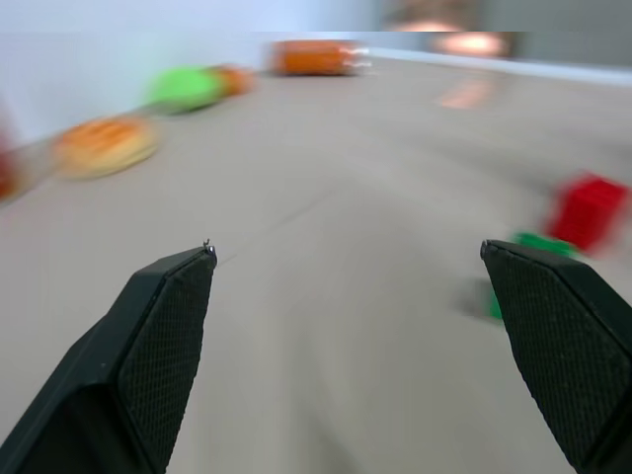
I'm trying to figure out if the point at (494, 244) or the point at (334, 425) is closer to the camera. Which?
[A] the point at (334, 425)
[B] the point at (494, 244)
B
